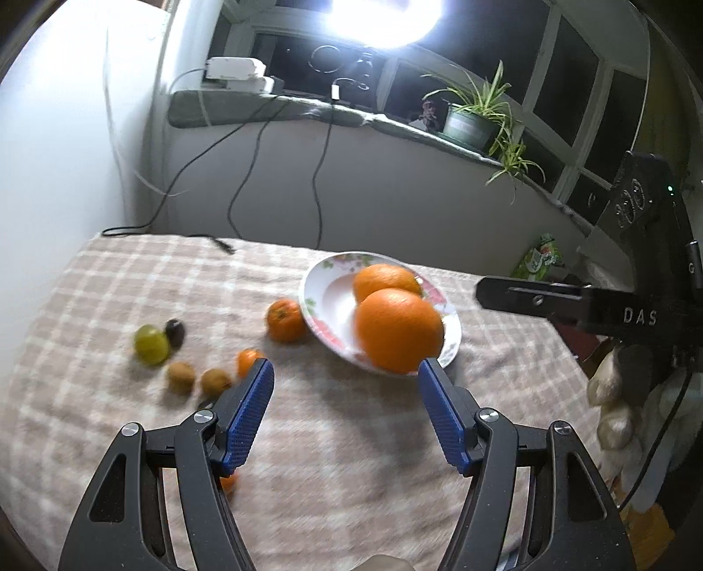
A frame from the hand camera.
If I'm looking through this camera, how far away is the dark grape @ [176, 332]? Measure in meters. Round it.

0.21 meters

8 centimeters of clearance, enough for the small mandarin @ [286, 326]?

Yep

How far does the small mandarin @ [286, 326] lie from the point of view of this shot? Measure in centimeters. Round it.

23 centimeters

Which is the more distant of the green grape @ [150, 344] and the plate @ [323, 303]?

The plate

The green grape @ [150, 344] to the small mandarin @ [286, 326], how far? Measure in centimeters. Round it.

12 centimeters

